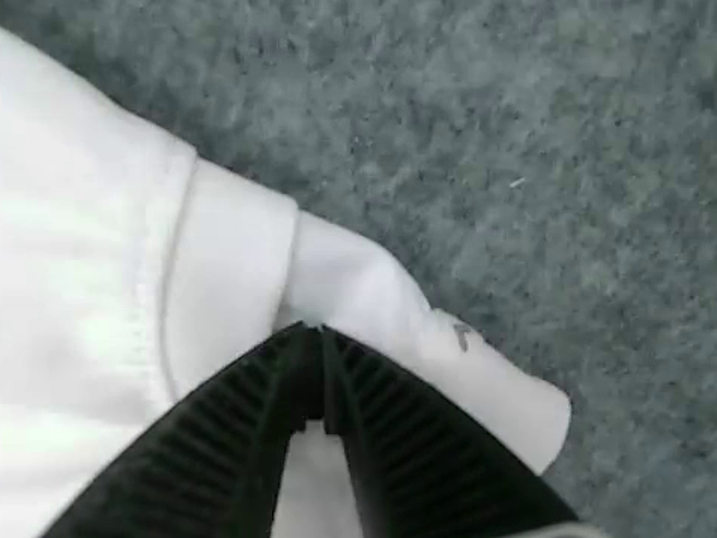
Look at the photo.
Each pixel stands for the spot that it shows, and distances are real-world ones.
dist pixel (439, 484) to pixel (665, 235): 7.0 cm
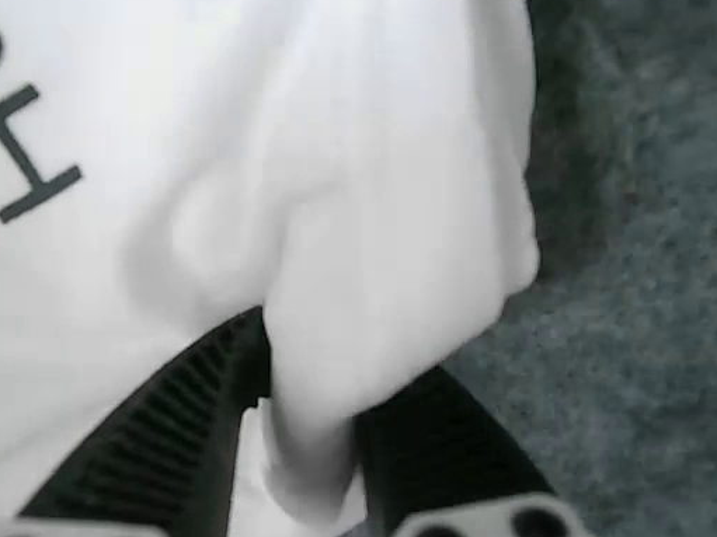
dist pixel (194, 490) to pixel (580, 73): 7.9 cm
